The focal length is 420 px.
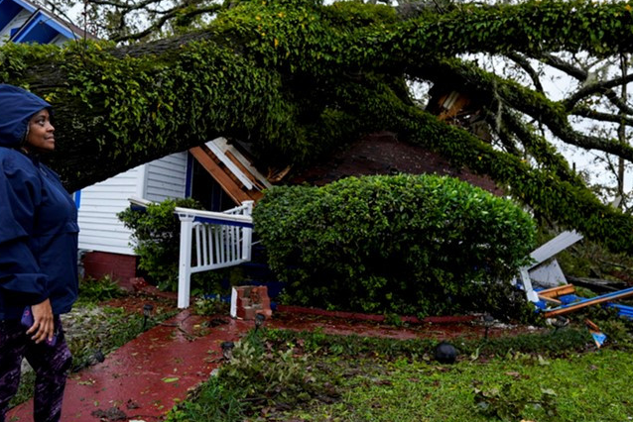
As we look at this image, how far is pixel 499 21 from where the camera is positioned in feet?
18.9

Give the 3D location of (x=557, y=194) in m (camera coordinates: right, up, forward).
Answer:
(4.08, 0.28, 6.82)

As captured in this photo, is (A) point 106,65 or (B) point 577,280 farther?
(B) point 577,280

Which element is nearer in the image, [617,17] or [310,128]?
[617,17]

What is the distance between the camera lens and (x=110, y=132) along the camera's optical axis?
13.0 ft

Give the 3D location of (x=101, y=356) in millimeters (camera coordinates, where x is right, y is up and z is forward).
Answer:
(-1871, -1282, 3948)

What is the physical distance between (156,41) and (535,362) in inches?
209

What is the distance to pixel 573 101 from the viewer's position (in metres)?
8.57

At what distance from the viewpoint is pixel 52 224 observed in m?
2.29

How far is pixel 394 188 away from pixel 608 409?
3.21m

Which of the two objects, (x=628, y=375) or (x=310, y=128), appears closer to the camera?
(x=628, y=375)

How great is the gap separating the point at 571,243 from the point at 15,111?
759cm

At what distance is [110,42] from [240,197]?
422 centimetres

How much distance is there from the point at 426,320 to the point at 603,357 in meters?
2.09

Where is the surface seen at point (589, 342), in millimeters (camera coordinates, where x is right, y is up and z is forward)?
(3365, -1614, 4929)

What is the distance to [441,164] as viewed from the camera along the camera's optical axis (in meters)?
8.64

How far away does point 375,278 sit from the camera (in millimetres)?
5826

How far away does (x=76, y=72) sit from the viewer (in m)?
3.84

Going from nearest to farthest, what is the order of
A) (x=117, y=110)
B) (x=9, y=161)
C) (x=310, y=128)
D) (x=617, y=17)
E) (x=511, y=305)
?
(x=9, y=161)
(x=117, y=110)
(x=617, y=17)
(x=511, y=305)
(x=310, y=128)

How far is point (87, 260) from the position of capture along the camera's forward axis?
10.1 metres

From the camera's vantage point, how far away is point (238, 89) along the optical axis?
17.5 ft

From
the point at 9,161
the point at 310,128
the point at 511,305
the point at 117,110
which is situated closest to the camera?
the point at 9,161

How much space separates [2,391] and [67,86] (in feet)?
8.34
